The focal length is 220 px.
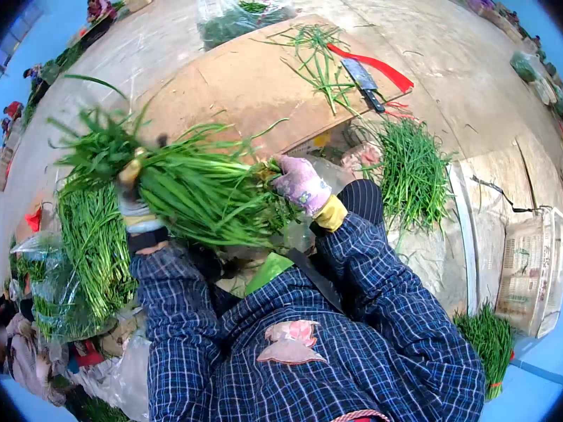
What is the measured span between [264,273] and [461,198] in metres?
1.059

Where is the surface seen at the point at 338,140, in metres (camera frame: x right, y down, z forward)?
(0.266, -0.332, 0.947)

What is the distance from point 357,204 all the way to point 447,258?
0.787m

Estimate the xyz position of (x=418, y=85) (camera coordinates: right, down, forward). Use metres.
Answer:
(0.902, -0.833, 1.029)

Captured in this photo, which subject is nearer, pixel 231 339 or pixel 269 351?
pixel 269 351

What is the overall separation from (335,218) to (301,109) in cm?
39.5

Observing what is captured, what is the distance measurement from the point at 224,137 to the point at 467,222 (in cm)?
121.3

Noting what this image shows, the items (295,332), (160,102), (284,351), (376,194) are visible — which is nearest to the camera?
(284,351)

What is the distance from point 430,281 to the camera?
0.808m

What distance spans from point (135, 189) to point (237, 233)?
0.191 metres

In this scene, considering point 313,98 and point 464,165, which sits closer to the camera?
point 313,98

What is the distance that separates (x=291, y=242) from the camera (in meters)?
0.805

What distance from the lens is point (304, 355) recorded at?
0.683ft

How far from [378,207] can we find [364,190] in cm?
5.2

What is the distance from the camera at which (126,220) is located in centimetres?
27.0

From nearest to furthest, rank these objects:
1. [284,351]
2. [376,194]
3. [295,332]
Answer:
[284,351]
[295,332]
[376,194]

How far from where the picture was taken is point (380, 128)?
0.947 meters

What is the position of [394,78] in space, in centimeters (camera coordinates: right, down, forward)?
(39.7, -47.0, 57.9)

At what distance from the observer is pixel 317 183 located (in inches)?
13.85

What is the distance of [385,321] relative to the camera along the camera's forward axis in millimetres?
271

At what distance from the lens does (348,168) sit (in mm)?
891

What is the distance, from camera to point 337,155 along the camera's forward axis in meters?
0.933

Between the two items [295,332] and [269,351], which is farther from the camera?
[295,332]
